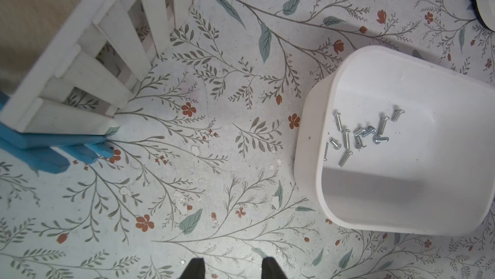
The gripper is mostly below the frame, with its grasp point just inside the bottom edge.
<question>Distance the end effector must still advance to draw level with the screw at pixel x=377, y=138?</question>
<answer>17.0 cm along the approach axis.</answer>
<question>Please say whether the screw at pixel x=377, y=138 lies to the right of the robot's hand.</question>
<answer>Yes.</answer>
